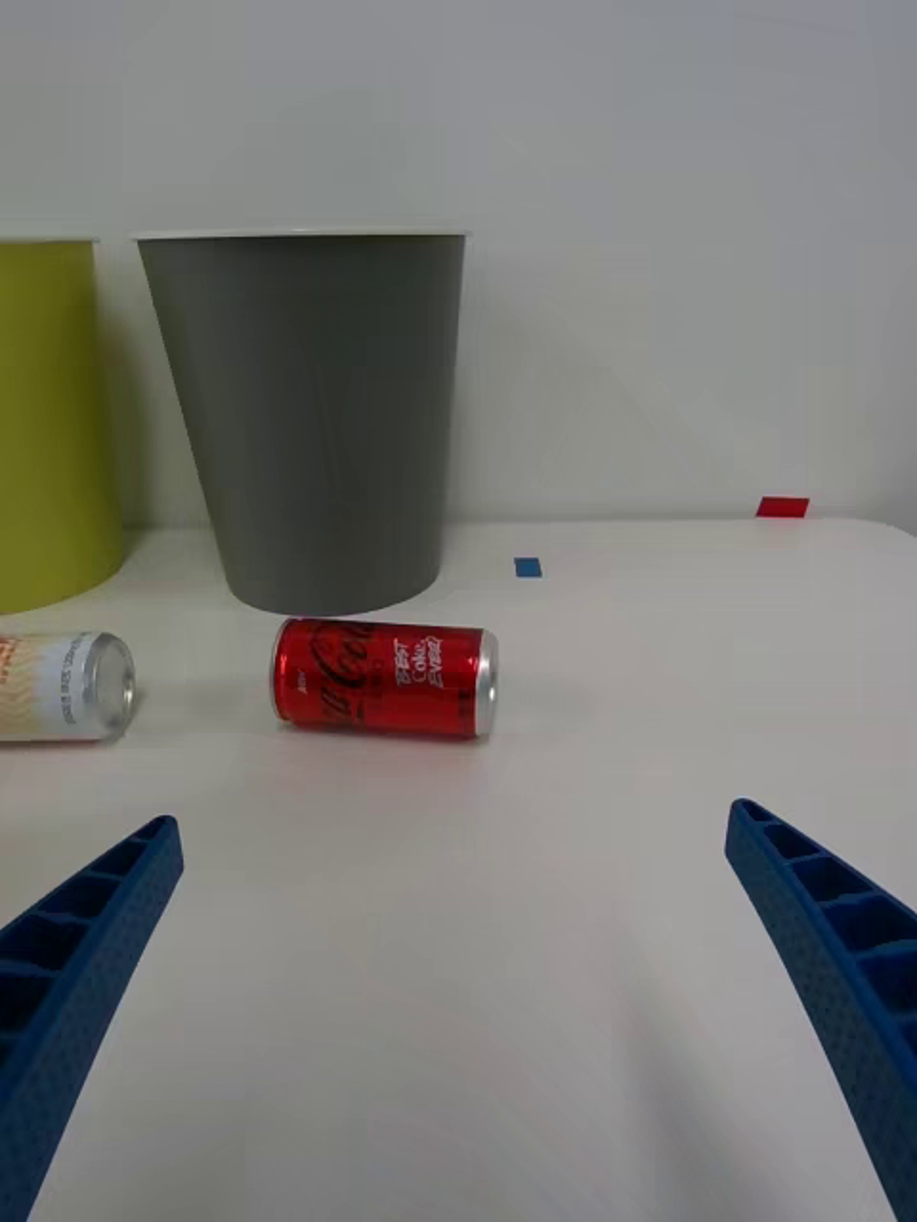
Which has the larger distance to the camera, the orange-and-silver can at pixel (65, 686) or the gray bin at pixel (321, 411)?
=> the gray bin
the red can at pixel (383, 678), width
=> about 5.3 cm
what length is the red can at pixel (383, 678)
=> about 10.6 cm
